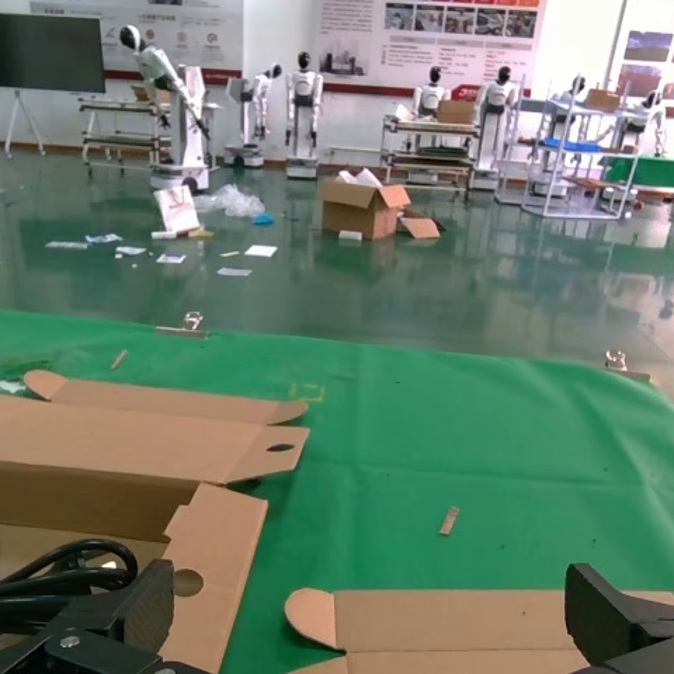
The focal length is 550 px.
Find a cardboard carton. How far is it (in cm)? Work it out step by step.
Position in the image: (364, 209)
Endpoints: (323, 206), (397, 213)
Apparent size = √((397 − 323)² + (213 − 206)²) = 74 px
True size ≈ 57.9 cm
Depth = focal length × true size / apparent size = 550 × 57.9 / 74 = 430.3 cm
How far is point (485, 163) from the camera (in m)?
5.877
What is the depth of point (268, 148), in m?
6.487
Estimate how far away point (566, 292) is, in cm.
352.7
